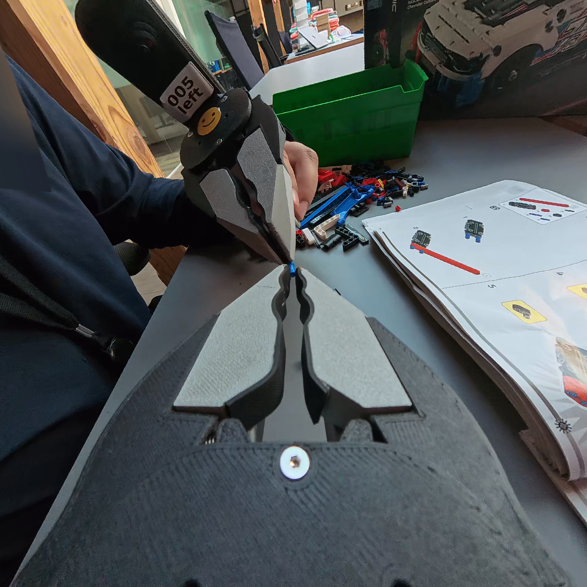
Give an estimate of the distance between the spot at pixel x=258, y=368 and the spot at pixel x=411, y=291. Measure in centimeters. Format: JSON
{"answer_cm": 20.0}
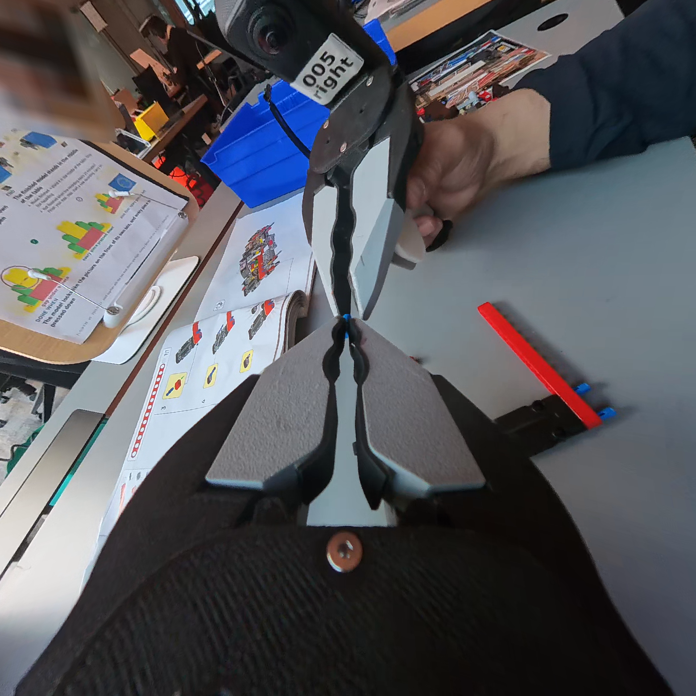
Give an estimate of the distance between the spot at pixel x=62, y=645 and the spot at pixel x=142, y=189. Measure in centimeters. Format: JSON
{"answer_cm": 57.0}
